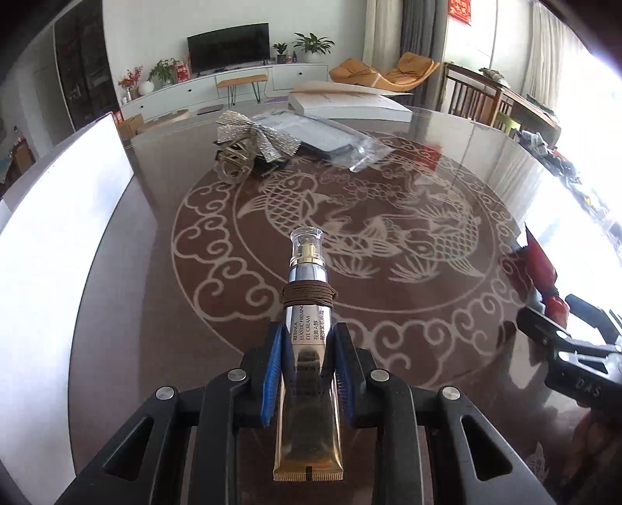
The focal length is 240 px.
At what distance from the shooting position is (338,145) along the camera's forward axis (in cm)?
24.3

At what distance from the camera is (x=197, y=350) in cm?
12.3

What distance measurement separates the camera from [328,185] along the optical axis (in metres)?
0.21

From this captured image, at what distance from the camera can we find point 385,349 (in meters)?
0.12

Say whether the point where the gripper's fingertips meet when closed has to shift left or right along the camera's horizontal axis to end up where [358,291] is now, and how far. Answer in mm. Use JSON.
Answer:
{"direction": "right", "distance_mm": 34}

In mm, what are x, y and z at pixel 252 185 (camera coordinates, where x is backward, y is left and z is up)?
(-215, 50, 80)

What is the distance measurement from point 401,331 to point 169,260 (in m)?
0.17

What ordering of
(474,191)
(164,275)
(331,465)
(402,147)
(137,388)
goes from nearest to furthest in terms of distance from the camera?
(331,465), (137,388), (164,275), (474,191), (402,147)

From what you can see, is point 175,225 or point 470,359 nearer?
point 470,359

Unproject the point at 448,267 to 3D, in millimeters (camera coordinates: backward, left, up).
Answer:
(-158, -109, 1)

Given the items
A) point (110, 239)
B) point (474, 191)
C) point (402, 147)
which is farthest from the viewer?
point (402, 147)

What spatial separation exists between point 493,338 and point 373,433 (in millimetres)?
106

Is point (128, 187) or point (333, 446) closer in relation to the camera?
point (333, 446)

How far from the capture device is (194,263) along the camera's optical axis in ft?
0.53

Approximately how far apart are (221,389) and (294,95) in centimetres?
46.3

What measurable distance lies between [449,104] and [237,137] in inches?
99.44

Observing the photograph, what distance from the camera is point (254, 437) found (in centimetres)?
9.7

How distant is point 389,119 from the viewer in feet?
1.14

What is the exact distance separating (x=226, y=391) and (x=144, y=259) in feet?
0.50

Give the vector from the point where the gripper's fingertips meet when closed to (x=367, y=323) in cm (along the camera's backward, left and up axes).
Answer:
(-0.4, -3.7, 0.3)

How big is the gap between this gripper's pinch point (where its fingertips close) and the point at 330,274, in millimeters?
44

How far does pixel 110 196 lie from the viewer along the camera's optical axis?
0.20 m

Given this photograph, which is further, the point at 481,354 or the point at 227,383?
the point at 481,354

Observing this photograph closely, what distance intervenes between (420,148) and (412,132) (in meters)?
0.07

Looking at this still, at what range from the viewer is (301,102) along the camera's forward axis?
33.0cm

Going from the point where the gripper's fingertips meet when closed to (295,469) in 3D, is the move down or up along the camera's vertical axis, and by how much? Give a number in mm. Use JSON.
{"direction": "down", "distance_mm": 36}

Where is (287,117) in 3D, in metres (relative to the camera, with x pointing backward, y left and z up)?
(-0.301, 0.025, 0.223)
